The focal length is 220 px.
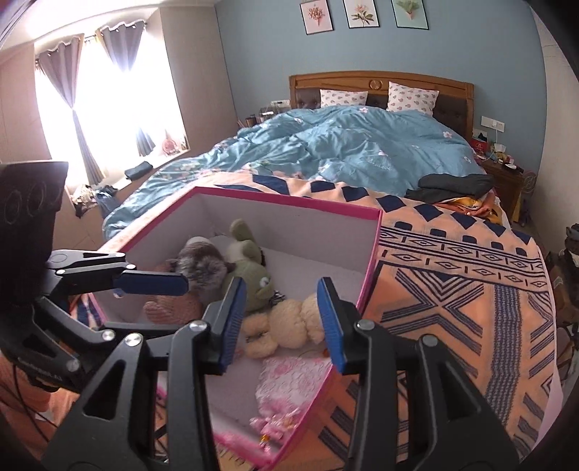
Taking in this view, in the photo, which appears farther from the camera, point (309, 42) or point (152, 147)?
point (152, 147)

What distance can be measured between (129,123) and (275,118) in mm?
1568

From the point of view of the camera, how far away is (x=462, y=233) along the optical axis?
0.288 meters

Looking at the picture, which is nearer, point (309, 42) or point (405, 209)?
point (405, 209)

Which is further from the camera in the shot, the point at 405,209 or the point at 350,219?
the point at 405,209

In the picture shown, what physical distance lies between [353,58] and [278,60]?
815 mm

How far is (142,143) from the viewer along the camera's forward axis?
1.959 metres

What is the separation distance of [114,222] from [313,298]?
1.051 m

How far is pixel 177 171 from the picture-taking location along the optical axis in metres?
1.093

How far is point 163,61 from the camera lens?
1627mm

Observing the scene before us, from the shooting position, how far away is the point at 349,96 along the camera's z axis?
5.105 ft

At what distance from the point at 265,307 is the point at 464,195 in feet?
1.941

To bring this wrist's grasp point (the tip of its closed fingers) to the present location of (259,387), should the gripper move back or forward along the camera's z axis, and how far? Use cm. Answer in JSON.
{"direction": "forward", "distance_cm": 3.3}

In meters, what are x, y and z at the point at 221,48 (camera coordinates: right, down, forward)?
(-0.739, -2.234, 2.041)

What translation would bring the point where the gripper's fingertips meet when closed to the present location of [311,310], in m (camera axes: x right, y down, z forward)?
(0.029, 0.042, 0.072)

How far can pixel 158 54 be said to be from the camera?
5.250ft

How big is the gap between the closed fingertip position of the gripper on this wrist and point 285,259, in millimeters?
188

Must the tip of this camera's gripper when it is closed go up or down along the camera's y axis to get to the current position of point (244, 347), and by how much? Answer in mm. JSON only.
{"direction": "down", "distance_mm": 91}

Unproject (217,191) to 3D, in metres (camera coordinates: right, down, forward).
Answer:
(-0.093, -0.054, 0.318)

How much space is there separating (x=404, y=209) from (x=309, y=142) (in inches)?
29.20

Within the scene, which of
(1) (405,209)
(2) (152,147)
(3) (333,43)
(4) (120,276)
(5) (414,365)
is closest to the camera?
(5) (414,365)

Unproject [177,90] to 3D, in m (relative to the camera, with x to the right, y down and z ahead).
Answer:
(-1.089, -1.445, 1.840)

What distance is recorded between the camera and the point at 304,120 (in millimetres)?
1583

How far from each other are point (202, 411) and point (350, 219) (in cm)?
21.6

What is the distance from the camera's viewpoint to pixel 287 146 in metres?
1.012

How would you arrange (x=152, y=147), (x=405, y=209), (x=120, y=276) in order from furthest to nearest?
(x=152, y=147), (x=405, y=209), (x=120, y=276)

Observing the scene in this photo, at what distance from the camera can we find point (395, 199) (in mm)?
401
